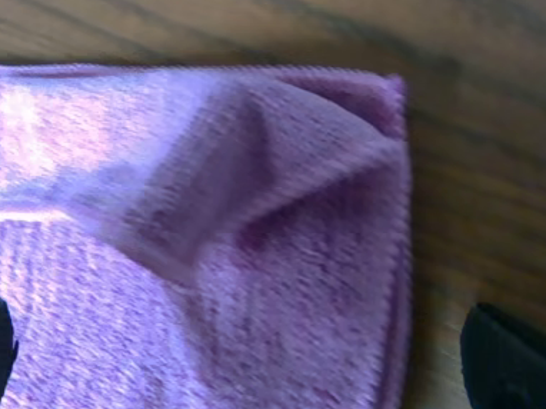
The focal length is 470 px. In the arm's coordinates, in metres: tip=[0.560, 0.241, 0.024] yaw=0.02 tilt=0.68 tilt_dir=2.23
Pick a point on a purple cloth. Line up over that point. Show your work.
Purple cloth: pixel (256, 219)
Going straight down, the gripper lands at: (270, 317)
Offset right in the image ~ -0.003 m
Offset up in the image ~ 0.024 m
Image right, in the arm's axes = (cos(yaw), sin(yaw)) = (cos(0.02), sin(0.02)) = (1.000, 0.020)
Image up, in the arm's axes = (-sin(yaw), cos(yaw)) = (-0.020, 1.000)
Move = offset right * image right + offset up * image up = -0.003 * (1.000, 0.020) + 0.024 * (-0.020, 1.000) = (-0.003, 0.024) m
New position = tip + move = (0.560, 0.241) + (-0.003, 0.024) = (0.557, 0.265) m
Distance to move = sqrt((-0.003)**2 + 0.024**2) = 0.024 m
Lined up before the move (within 0.02 m)? 0.024 >= 0.02, so no
